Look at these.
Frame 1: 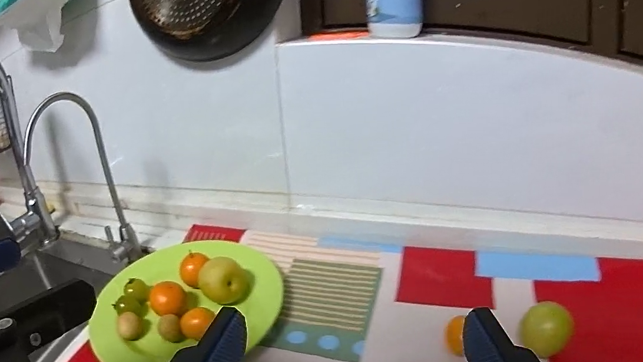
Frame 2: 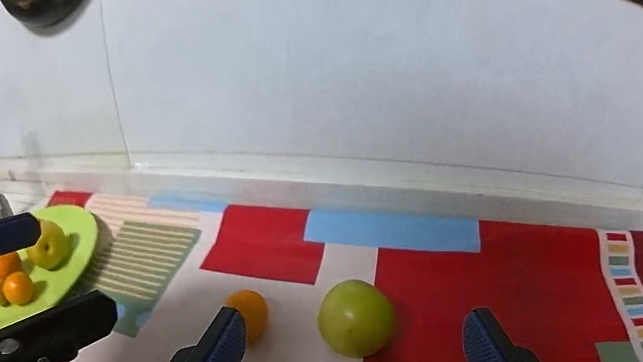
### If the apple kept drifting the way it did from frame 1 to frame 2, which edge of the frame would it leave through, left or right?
right

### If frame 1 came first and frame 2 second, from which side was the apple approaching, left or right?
left

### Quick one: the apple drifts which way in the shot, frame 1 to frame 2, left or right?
right

